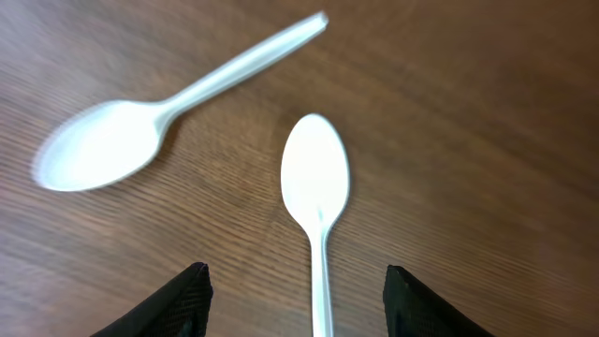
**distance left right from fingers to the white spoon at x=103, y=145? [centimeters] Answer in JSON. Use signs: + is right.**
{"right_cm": -9.8}

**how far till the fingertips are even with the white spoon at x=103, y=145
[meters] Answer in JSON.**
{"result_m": 0.071}

